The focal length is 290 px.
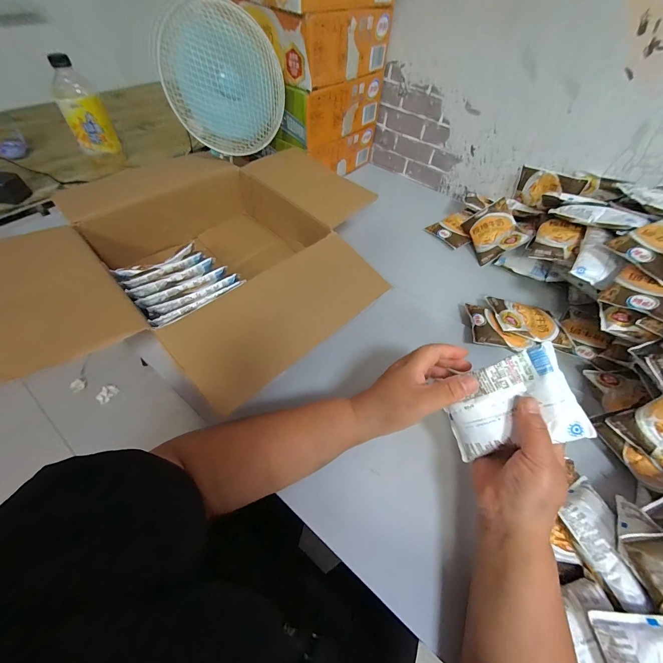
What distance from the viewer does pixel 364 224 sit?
2.125 ft

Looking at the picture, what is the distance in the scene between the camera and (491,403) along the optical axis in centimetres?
30.9

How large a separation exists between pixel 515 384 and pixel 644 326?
0.28 meters

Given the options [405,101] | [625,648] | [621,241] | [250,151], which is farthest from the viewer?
[405,101]

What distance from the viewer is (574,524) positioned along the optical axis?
314 millimetres

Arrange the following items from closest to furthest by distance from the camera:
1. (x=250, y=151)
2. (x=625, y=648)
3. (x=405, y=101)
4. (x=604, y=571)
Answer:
1. (x=625, y=648)
2. (x=604, y=571)
3. (x=250, y=151)
4. (x=405, y=101)

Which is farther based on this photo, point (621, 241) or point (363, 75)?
point (363, 75)

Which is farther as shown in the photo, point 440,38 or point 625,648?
point 440,38

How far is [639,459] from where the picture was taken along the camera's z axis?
367 mm

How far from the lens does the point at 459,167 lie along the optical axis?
73.9 centimetres

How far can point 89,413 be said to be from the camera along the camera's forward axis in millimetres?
1197

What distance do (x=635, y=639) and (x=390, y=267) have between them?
536 millimetres

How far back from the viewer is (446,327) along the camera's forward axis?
0.52m

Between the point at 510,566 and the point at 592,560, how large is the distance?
0.401ft

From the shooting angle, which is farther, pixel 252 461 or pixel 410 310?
pixel 410 310

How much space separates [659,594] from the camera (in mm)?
271

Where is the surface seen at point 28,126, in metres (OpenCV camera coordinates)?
(-0.841, -0.569, 0.813)

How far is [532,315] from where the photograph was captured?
1.657 ft

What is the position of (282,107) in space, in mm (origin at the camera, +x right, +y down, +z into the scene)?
(-99, -453, 592)

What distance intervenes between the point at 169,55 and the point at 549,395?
0.72 meters

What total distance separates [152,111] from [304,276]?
3.843 feet

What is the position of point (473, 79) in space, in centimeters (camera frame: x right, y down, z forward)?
(30.1, -53.3, 62.0)

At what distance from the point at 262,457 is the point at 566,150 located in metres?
0.80
